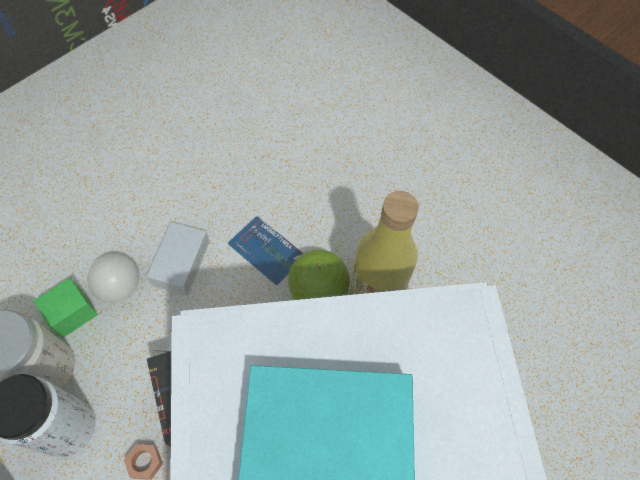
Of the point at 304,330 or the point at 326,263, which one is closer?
the point at 304,330

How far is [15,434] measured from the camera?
494mm

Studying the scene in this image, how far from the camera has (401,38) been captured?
0.888 metres

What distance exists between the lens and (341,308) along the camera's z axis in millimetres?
418

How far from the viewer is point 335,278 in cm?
63.9

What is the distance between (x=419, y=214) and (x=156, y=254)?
13.11 inches

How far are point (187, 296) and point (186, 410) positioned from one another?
32.0 cm

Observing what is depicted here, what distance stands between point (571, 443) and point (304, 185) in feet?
1.433

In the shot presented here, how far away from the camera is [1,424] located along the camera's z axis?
498 mm

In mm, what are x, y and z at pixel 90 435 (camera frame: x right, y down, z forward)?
(-241, 206, 608)

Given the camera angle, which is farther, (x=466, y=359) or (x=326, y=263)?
(x=326, y=263)

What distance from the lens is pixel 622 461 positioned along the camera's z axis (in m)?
0.617

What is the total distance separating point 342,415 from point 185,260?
0.377m

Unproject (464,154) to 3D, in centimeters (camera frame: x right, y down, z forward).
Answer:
(19.8, -11.7, 79.2)

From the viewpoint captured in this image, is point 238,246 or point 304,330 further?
point 238,246

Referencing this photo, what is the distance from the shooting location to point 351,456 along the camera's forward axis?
1.137 ft

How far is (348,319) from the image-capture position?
0.414 meters
